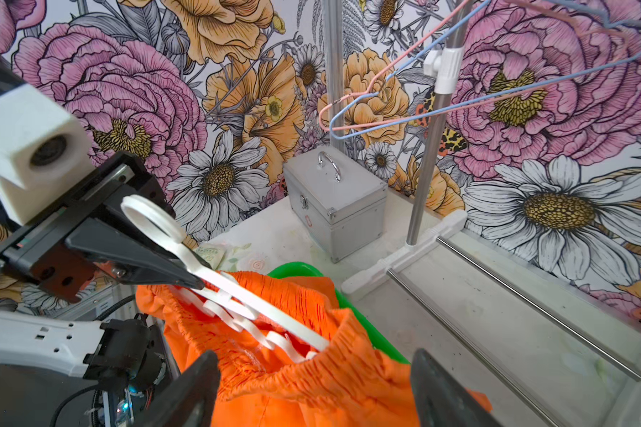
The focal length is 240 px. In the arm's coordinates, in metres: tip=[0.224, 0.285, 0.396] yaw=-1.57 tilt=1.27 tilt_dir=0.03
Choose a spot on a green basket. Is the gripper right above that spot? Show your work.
Green basket: pixel (295, 269)
Where the gripper would land: (327, 401)
Gap right in the picture ~ -0.075 m
Gap up in the picture ~ 0.262 m
Picture right, in the arm's axes = (cos(yaw), sin(yaw)) = (cos(-1.57), sin(-1.57)) = (0.001, -1.000)
Picture up, in the arm's axes = (-sin(yaw), cos(yaw)) = (1.000, 0.001)
Move = gap right * picture right + gap up * picture up = -0.075 * (0.001, -1.000) + 0.262 * (1.000, 0.001) = (0.262, 0.075) m
Target = tip + move = (0.224, 0.285) + (0.262, 0.075) = (0.486, 0.360) m
Length of the move = sqrt(0.262**2 + 0.075**2) = 0.273 m
Lined up (within 0.02 m)? 0.273 >= 0.02, so no
